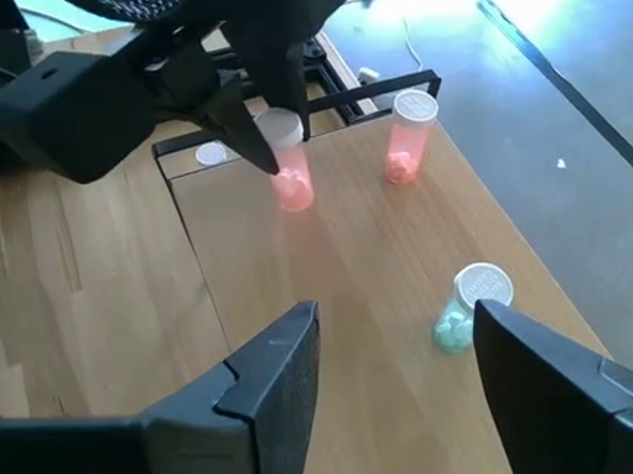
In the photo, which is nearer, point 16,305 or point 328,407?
point 328,407

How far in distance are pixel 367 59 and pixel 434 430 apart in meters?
1.871

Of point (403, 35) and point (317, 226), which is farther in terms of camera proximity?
point (403, 35)

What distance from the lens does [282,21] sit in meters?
0.219

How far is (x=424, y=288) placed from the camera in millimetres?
287

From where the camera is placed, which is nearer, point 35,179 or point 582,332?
point 582,332

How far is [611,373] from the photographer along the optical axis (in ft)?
0.218

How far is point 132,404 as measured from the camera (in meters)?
0.392

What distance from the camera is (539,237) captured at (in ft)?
4.808

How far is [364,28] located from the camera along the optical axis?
6.622 feet

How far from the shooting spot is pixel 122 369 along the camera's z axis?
406mm

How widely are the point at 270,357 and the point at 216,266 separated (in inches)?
8.65

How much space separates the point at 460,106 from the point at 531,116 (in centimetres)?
27.4

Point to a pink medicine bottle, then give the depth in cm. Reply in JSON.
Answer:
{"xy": [289, 177], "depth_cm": 28.7}

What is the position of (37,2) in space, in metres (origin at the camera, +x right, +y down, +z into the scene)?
(-0.376, -0.319, 0.673)

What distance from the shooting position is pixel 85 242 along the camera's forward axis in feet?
1.539

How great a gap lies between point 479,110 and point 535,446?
73.41 inches

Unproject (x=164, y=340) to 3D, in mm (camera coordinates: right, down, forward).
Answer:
(-129, 89, 420)
